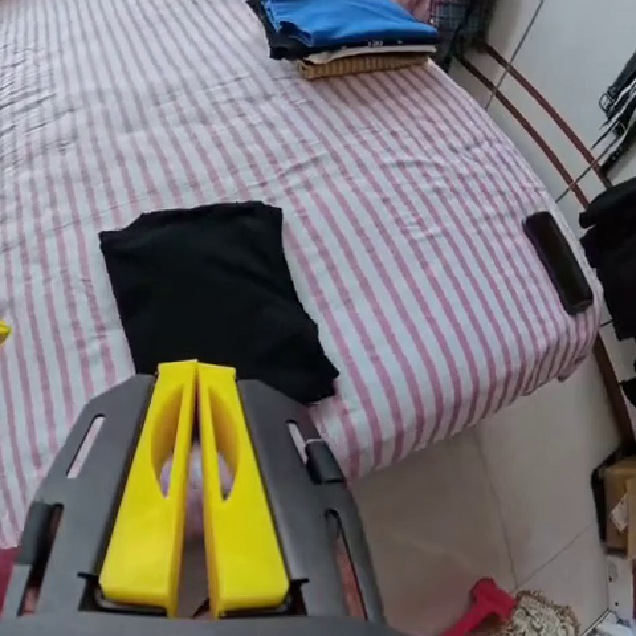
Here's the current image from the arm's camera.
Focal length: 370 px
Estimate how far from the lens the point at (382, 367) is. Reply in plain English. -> Depth: 0.566 m.
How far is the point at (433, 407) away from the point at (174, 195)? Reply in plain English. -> Roughly 0.570 m in a straight line.
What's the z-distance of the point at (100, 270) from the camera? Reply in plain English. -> Approximately 0.545 m.
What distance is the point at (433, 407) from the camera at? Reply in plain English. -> I'd say 0.573 m.
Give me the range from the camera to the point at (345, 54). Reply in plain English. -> Somewhere near 0.761 m.
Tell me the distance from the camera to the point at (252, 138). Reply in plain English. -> Close to 0.705 m.
